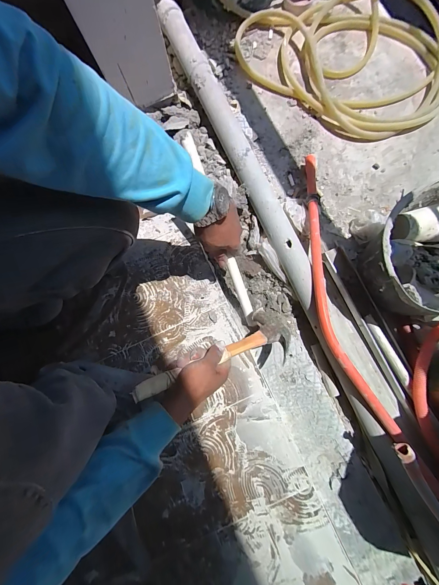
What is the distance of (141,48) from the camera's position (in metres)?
0.539

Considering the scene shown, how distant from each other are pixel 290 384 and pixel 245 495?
0.757ft

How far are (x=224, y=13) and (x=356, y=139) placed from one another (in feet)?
1.616

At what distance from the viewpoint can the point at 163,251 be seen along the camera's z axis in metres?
0.601

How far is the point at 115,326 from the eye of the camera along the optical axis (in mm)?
581

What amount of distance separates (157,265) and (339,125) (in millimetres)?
590

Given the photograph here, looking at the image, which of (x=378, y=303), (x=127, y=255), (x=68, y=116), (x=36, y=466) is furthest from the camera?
(x=127, y=255)

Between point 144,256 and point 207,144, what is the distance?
1.066ft

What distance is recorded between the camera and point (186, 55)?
625 mm

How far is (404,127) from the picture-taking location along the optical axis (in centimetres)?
66.3

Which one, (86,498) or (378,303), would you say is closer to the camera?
(86,498)

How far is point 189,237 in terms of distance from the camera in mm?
603

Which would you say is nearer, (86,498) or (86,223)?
(86,498)

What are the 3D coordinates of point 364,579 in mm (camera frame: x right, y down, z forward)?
(270, 535, 490)

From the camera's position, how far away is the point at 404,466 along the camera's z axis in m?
0.428

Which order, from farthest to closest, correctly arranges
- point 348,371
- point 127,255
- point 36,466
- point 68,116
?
point 127,255
point 348,371
point 68,116
point 36,466

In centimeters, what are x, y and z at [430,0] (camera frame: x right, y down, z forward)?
(52.6, -72.6, 65.3)

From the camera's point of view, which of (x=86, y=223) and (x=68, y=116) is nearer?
(x=68, y=116)

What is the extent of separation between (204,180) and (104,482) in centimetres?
40.4

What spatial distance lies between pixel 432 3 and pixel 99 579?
4.879 ft

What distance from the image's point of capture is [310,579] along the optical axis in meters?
0.486

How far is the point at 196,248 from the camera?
23.53 inches

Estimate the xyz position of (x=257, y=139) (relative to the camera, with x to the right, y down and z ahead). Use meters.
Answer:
(0.099, -0.398, 0.681)
